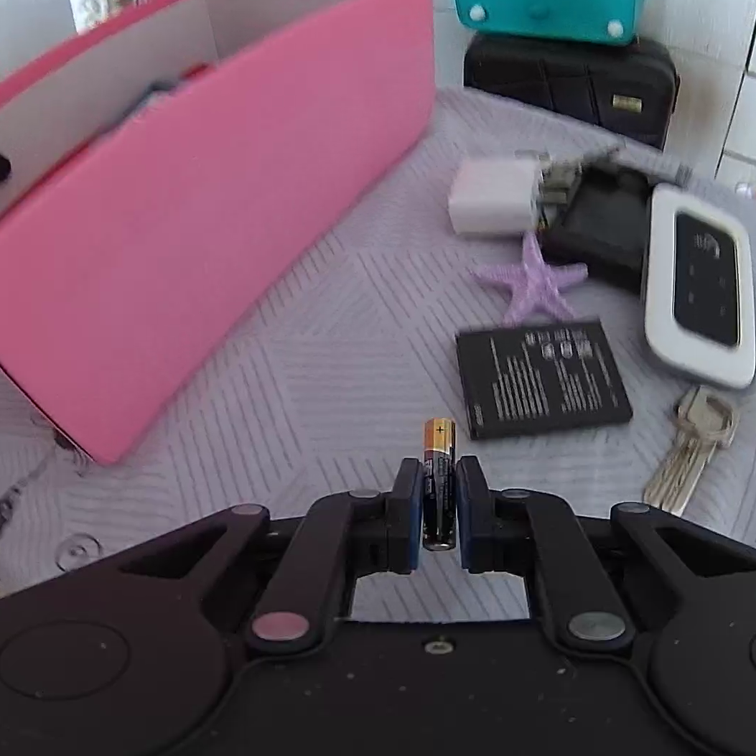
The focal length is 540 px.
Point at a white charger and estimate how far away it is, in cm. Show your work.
Position in the image: (494, 199)
Endpoints: (449, 194), (538, 197)
Size in the image = √((538 - 449)² + (197 - 194)²) = 89 px
True size ≈ 4.3 cm
Distance = focal length × true size / size in the image = 540 × 4.3 / 89 = 26.1 cm
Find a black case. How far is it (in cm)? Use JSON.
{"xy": [622, 89], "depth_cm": 75.8}
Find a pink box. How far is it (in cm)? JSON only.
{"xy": [99, 273], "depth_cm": 14.9}
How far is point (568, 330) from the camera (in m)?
0.22
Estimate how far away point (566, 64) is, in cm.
76.1
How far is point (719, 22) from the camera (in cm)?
76.3
